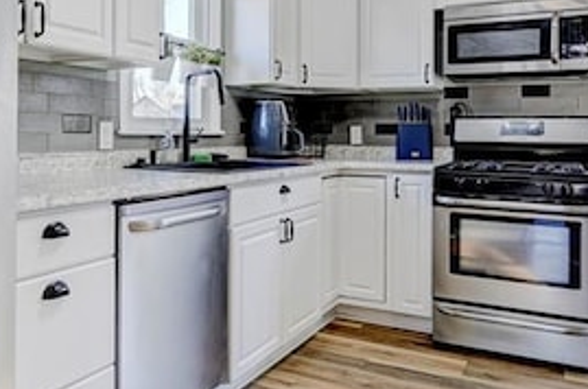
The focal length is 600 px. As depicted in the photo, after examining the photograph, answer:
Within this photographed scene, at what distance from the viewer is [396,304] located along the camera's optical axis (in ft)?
11.2

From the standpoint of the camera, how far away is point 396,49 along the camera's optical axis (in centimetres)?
362

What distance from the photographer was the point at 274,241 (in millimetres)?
2717

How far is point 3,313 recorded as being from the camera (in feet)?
3.82

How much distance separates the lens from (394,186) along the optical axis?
132 inches

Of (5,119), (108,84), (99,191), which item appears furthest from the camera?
(108,84)

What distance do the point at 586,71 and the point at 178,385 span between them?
263cm

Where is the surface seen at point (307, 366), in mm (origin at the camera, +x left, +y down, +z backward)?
(-54, 820, -2903)

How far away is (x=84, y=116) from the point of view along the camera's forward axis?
8.17 ft

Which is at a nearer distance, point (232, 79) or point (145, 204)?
point (145, 204)

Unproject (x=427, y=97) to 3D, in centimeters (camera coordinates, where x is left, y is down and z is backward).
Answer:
(-84, -63, -386)

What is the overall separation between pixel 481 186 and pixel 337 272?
96 cm

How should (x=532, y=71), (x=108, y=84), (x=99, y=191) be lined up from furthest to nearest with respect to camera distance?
(x=532, y=71) > (x=108, y=84) > (x=99, y=191)

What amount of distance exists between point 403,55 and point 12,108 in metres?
2.81

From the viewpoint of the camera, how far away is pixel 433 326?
10.6 feet

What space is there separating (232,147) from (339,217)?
0.77 meters

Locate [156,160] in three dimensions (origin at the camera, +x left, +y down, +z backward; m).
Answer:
(0.68, -0.17, -2.89)

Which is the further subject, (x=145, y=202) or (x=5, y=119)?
(x=145, y=202)

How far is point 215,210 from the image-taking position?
221 cm

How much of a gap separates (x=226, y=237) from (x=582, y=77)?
2.35 m

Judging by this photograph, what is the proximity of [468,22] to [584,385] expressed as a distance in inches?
76.9

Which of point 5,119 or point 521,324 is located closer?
point 5,119

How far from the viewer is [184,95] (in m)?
3.10
